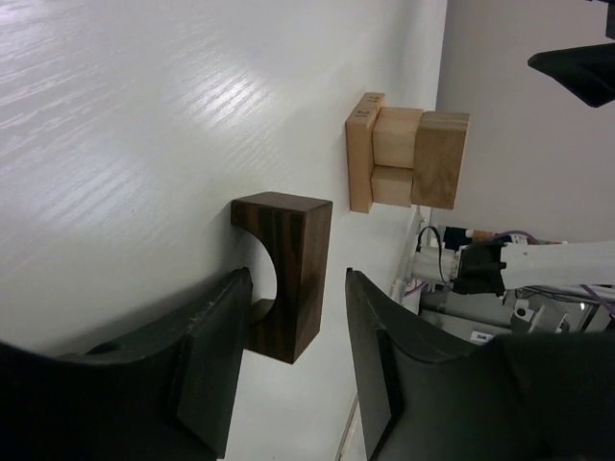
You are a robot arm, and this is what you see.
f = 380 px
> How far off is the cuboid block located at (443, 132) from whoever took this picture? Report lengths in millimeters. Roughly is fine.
234mm
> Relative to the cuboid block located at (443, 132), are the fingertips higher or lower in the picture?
Lower
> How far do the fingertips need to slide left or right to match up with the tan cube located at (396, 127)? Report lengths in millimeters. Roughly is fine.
64mm to the right
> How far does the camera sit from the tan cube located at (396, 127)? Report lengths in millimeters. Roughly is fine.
249mm
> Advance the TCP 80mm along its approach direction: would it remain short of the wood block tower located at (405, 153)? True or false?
True
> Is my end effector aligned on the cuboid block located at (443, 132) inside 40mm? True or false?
False
